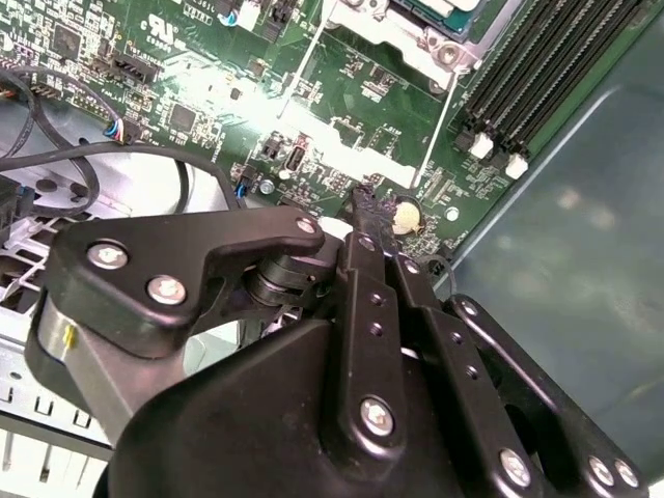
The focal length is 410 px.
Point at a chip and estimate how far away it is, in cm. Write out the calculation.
Pixel: (183, 118)
Edge pixels: (171, 113), (193, 124)
Size in the image = √((193 - 171)² + (124 - 113)²) = 25 px
Real size ≈ 1.2 cm
Depth = focal length · real size / size in the image = 410 · 1.2 / 25 = 19.7 cm
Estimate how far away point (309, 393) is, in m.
0.07
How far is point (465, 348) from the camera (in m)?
0.09
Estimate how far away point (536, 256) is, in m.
0.18
